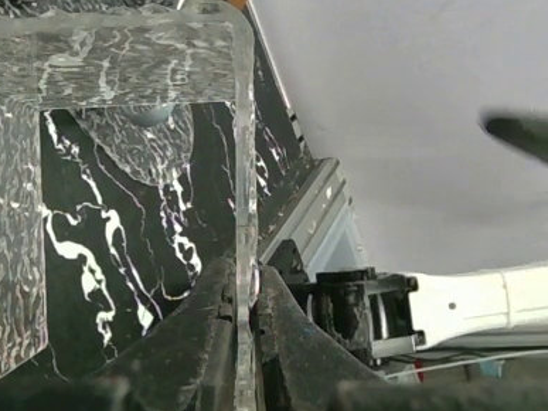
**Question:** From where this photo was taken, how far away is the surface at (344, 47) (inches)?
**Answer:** approximately 29 in

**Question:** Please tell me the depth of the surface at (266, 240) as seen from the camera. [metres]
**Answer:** approximately 0.65 m

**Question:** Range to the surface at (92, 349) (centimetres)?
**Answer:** approximately 41 cm

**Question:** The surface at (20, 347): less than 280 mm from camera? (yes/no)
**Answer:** yes

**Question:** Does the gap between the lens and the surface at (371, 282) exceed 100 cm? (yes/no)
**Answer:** no

